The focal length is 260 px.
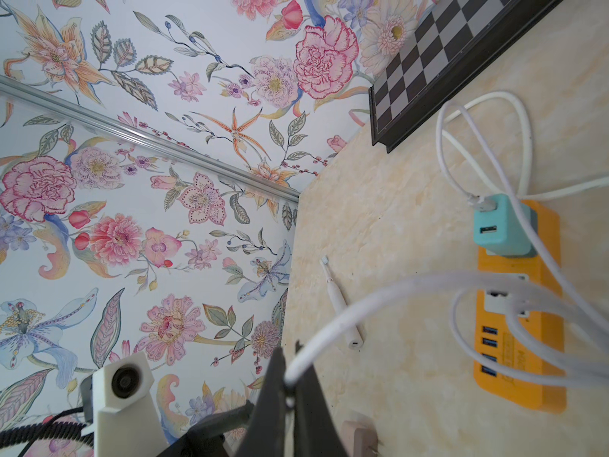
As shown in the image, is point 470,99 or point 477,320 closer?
point 477,320

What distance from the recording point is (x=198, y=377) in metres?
0.64

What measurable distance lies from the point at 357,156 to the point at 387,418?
46.7cm

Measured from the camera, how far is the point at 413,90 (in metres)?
0.42

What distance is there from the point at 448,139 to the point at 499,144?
8.1 cm

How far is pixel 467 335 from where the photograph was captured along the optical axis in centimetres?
28.6

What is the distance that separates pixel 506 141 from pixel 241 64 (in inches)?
19.81

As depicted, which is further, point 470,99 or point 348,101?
point 348,101

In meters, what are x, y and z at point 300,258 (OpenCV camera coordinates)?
(-0.014, 0.078, 0.743)

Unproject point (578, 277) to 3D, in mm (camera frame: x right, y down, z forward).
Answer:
(223, 37, 225)

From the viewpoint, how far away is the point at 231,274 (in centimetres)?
76.0

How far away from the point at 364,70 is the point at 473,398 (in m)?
0.54

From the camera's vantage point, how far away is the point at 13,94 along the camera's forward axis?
0.63 meters

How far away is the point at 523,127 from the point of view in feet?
0.95

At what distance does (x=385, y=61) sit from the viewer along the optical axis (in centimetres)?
51.2

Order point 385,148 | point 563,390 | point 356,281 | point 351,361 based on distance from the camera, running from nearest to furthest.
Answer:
point 563,390, point 351,361, point 356,281, point 385,148

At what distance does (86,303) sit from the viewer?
572mm

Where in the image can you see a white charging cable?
[367,305]
